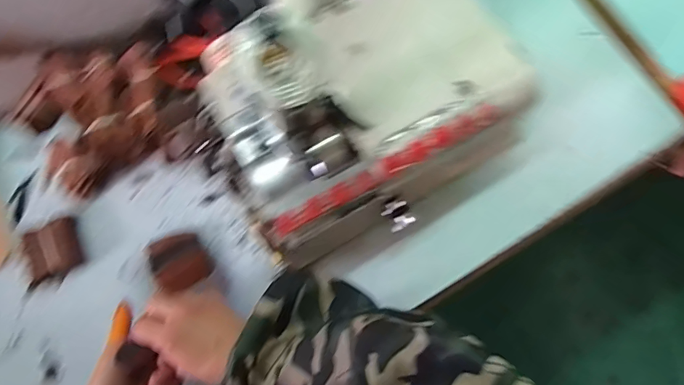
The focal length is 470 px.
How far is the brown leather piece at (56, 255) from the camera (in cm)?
63.3
